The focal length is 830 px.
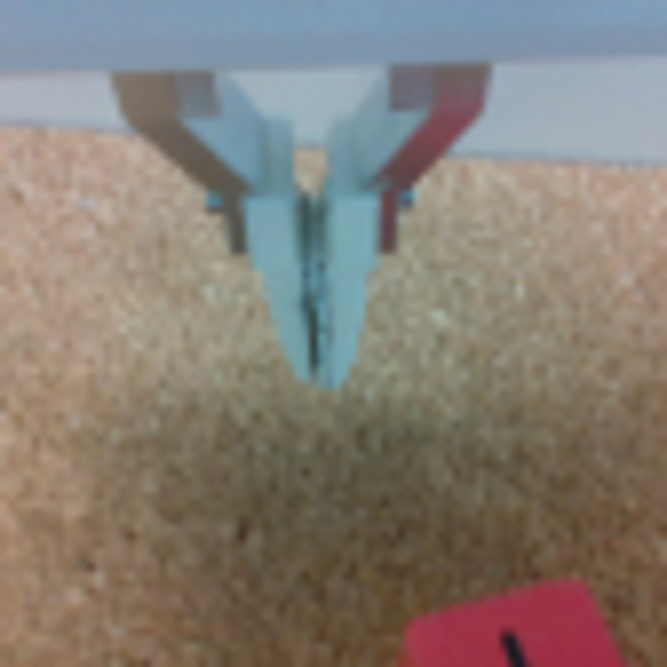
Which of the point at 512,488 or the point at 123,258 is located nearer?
the point at 512,488

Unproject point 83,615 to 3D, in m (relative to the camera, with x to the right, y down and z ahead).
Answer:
(-0.056, 0.061, 0.181)

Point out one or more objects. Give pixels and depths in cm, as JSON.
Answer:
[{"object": "pink block", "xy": [504, 639], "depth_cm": 14.4}]

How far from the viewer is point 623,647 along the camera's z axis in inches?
7.13

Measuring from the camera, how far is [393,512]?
0.200 m

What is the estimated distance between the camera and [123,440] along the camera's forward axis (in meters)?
0.210

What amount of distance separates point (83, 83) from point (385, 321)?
0.145m

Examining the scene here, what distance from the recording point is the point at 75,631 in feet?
0.588

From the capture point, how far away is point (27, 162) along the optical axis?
0.919 ft

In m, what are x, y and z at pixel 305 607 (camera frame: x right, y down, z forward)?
(-0.008, 0.060, 0.184)

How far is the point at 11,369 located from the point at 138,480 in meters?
0.051

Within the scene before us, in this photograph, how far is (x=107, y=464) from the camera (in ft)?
0.675

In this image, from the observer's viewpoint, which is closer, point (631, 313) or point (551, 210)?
point (631, 313)

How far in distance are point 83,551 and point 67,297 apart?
8.1 centimetres

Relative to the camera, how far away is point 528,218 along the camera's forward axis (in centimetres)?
27.2

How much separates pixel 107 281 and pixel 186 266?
23 mm

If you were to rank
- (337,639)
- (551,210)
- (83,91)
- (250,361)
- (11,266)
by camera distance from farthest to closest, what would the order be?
(83,91) > (551,210) > (11,266) > (250,361) > (337,639)

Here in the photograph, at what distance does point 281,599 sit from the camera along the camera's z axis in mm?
185
